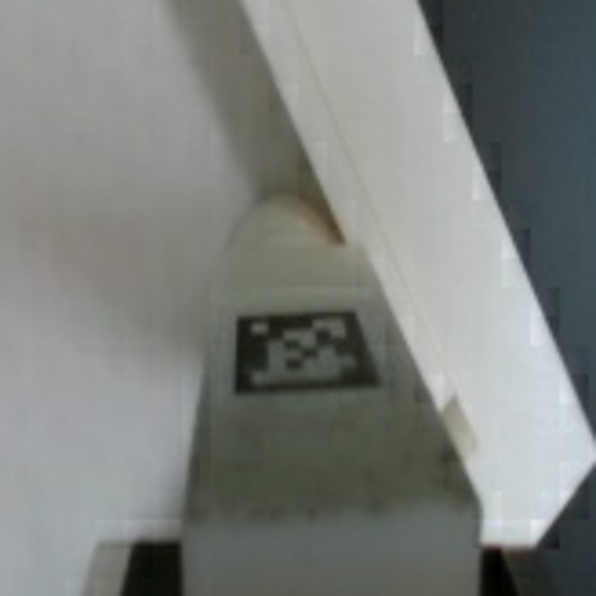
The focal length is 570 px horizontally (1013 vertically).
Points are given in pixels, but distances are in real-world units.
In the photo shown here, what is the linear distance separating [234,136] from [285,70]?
3.0 cm

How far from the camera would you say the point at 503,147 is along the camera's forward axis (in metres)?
0.146

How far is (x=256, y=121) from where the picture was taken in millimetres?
140

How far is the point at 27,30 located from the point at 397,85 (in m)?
0.087

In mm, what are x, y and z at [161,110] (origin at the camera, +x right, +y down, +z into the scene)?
(-33, -26, 138)

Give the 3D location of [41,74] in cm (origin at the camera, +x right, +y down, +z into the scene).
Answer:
(-6.1, -3.0, 13.5)

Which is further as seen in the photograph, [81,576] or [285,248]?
[81,576]

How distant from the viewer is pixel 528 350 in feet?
0.411

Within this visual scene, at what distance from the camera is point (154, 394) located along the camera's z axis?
0.148 meters

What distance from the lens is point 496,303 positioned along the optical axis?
0.123 metres

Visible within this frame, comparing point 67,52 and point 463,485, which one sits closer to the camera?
point 463,485

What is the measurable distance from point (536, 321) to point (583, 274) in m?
0.037

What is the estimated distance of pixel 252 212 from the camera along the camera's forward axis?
0.141m

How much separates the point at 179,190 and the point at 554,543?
0.116m

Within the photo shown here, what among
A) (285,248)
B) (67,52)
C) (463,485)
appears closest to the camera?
(463,485)

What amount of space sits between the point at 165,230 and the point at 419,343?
0.064 meters

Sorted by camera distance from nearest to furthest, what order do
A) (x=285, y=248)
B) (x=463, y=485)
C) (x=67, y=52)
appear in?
1. (x=463, y=485)
2. (x=285, y=248)
3. (x=67, y=52)

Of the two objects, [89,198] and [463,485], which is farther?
[89,198]

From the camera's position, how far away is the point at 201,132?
0.140 metres

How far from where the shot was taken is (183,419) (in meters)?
0.149

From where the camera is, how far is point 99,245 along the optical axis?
0.142 m

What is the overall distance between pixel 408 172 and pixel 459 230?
1.3 centimetres

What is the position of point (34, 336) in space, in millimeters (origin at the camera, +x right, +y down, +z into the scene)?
(-67, 5, 144)
